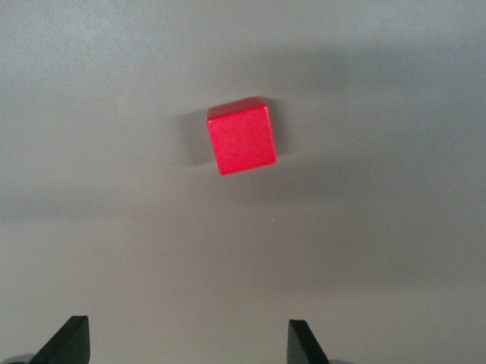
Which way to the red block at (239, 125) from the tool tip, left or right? Right
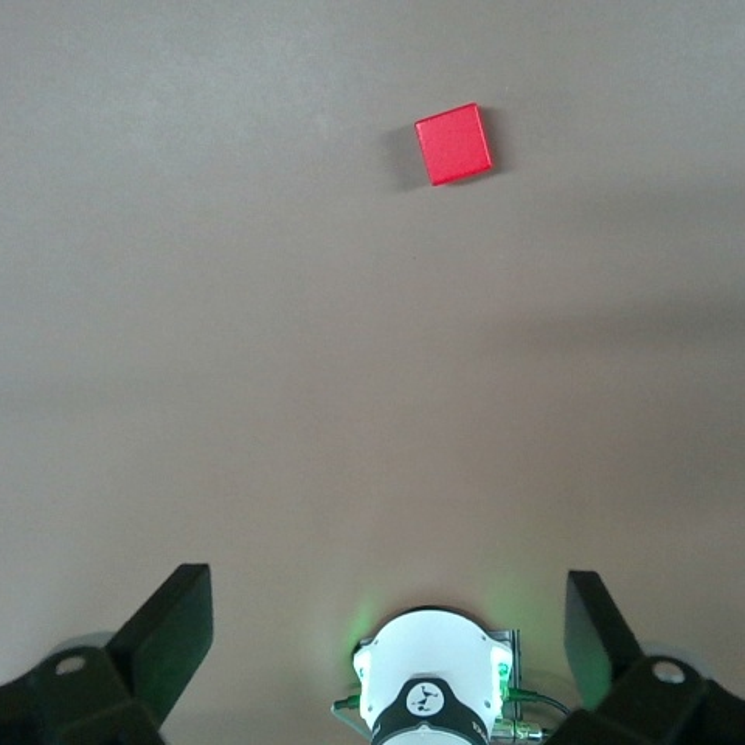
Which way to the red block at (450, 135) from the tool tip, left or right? Right
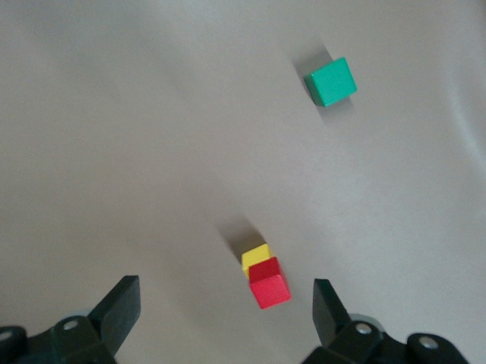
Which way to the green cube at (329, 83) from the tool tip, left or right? Right
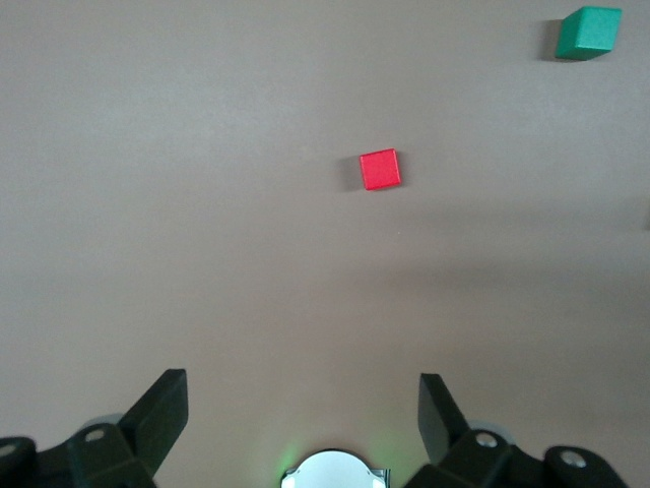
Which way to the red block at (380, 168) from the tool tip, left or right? Right
